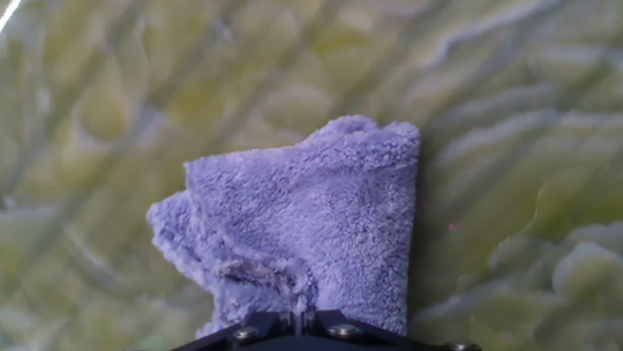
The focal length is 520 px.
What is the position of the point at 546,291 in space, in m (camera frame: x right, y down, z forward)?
(0.124, 0.061, 0.278)

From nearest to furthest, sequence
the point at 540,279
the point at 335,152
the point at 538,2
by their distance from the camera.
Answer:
the point at 335,152, the point at 538,2, the point at 540,279

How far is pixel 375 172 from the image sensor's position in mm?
230

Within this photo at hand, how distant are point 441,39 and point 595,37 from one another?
7.3 cm

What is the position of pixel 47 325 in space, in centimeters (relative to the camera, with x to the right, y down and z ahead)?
(-16.1, 9.1, 31.8)

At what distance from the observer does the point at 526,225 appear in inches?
10.77

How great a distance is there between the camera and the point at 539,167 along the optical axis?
10.55 inches

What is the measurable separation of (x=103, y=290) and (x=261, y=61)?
164mm

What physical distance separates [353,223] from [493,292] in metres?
0.10

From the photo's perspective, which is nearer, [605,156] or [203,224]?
[203,224]

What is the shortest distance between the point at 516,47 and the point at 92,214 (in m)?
0.25

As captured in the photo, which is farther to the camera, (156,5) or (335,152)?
(156,5)

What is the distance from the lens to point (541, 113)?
263 millimetres

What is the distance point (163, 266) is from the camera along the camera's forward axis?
0.991 ft

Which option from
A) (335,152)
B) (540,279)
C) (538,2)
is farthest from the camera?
(540,279)

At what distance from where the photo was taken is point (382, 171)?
23.1 cm

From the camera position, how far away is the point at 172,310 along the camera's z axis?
0.31 m

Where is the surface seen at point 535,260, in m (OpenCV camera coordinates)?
(0.118, 0.044, 0.276)

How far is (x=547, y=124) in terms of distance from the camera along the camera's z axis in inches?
10.39

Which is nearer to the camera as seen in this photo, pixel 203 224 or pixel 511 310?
pixel 203 224

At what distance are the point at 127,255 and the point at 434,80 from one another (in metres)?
0.20

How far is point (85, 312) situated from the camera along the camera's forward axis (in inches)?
12.34

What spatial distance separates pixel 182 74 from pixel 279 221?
107 mm
